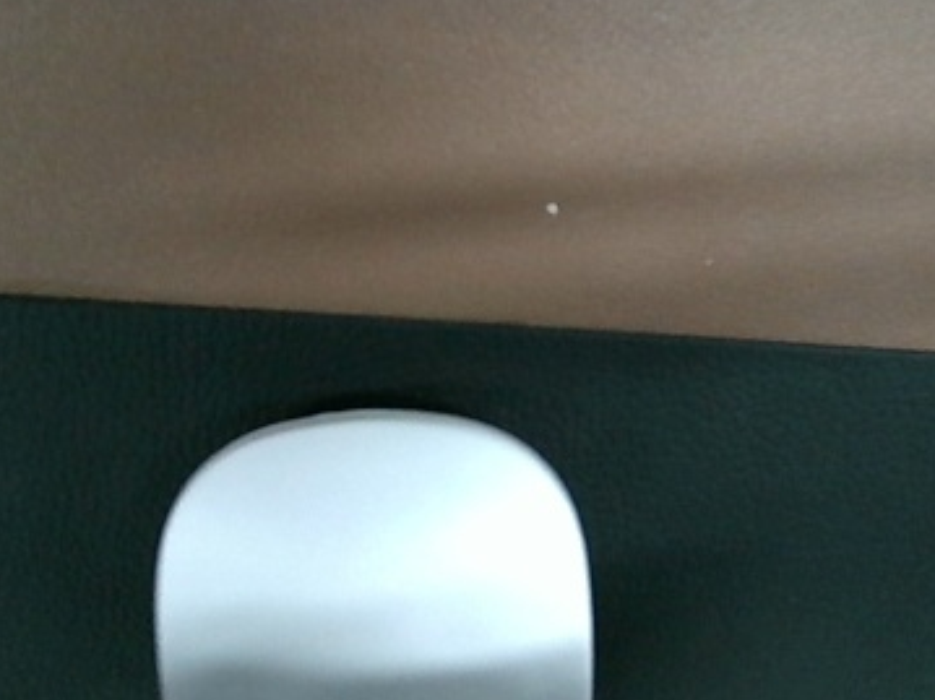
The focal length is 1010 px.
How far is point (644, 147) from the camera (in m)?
0.124
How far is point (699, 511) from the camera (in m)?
0.150
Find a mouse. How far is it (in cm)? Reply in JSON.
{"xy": [378, 628], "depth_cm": 13.3}
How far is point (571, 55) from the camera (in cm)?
11.8
